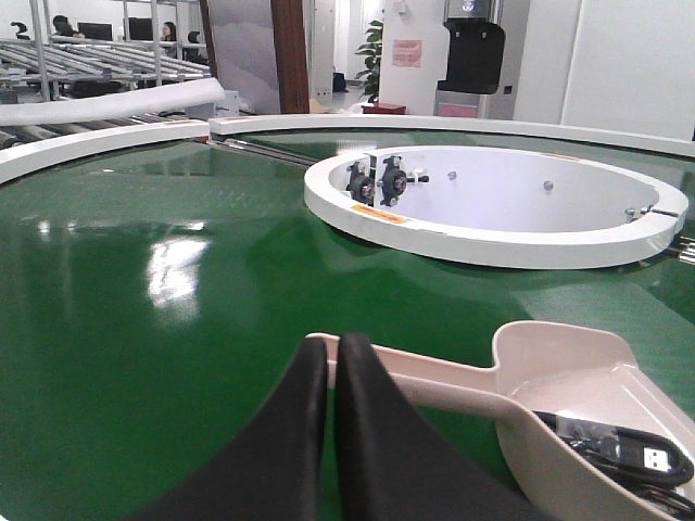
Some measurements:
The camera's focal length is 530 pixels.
<question>Could you check if the spot at pixel <609, 191> is closer to the camera than 200 centimetres? (Y/N)</question>
<answer>Y</answer>
<question>Quick sanity check: the spot at pixel <33, 426> more than 70 centimetres out from the camera? (Y/N)</question>
<answer>N</answer>
<question>Say the depth of the spot at pixel <276, 18>.</question>
<answer>189.0 centimetres</answer>
<question>Q: distance between the spot at pixel <639, 417> and the spot at pixel <634, 155>?</question>
<answer>119.8 centimetres</answer>
<question>What distance separates the spot at pixel <214, 384> from the camera?</question>
<answer>40.1 centimetres</answer>
<question>How far back from the lens is the spot at pixel <354, 441>?</question>
<answer>8.0 centimetres</answer>
